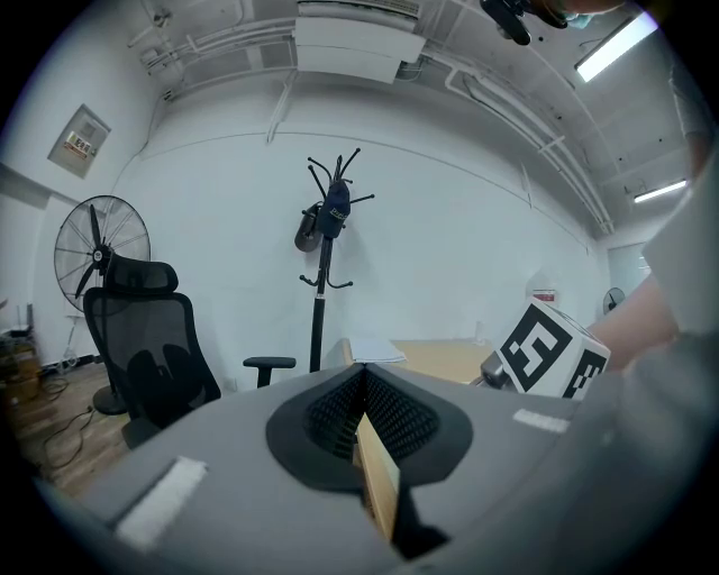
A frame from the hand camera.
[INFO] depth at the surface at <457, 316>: 1.05 m
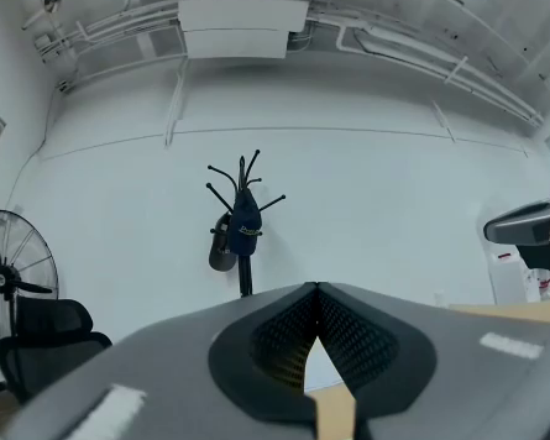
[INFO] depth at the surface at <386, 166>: 1.13 m
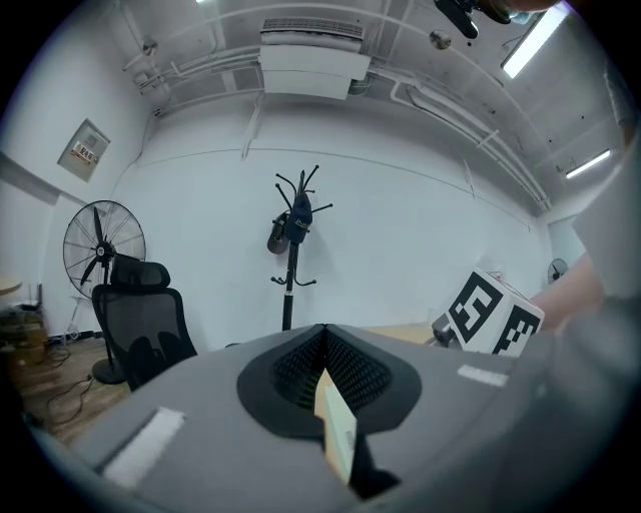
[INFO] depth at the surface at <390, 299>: 1.01 m
